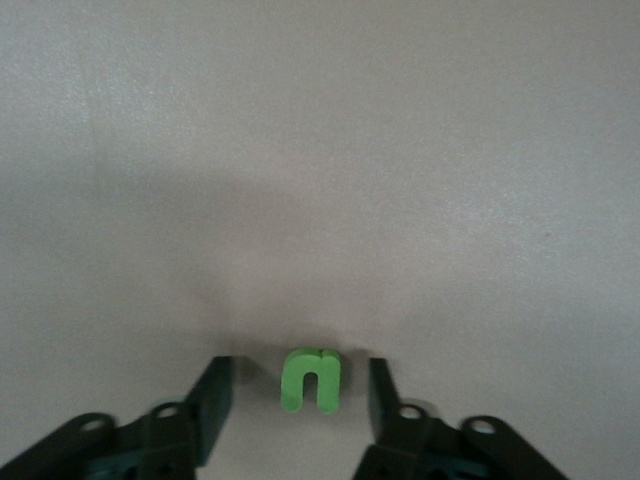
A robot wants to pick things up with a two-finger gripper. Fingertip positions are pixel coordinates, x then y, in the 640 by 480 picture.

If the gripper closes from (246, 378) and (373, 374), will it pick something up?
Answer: Yes

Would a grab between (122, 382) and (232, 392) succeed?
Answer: No

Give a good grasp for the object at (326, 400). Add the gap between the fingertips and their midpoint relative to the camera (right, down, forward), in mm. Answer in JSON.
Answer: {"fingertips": [[255, 375], [364, 377]], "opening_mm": 44, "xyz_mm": [-5, 54, 158]}

